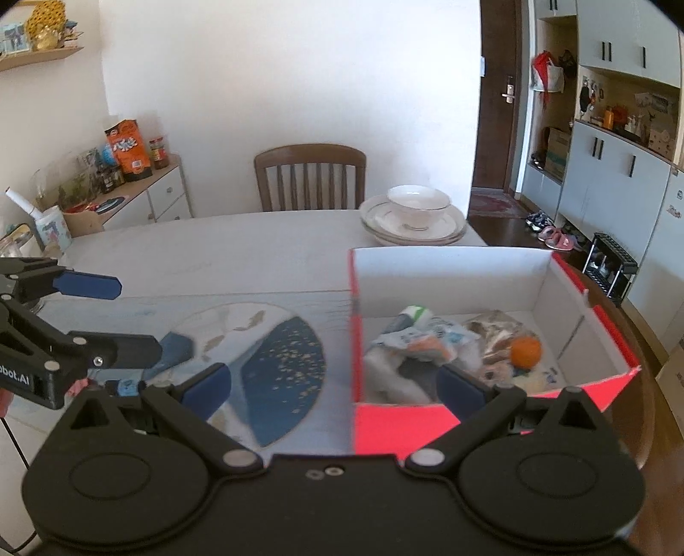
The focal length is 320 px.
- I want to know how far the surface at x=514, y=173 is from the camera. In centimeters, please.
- about 263.2 centimeters
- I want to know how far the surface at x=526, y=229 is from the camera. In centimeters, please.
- about 222.9 centimeters
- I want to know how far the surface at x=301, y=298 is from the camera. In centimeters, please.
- about 46.6 centimeters
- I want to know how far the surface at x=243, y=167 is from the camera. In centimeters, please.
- about 125.2 centimeters
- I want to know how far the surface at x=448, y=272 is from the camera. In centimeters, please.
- about 37.9 centimeters
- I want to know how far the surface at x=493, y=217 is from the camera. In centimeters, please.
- about 237.5 centimeters
